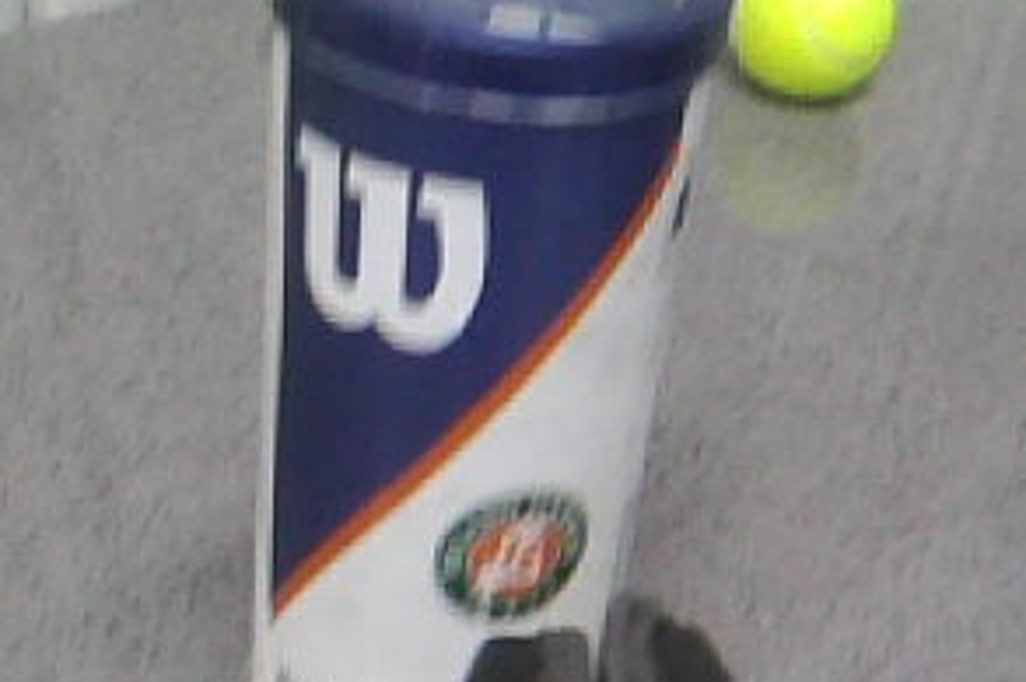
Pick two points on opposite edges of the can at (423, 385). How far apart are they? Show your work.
True size ≈ 6.5 cm
Edge pixels: (266, 381), (651, 391)
Size in the image = √((651 − 266)² + (391 − 381)²) = 385 px
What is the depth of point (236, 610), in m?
0.44
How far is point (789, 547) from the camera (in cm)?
47.8
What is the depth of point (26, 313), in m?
0.53
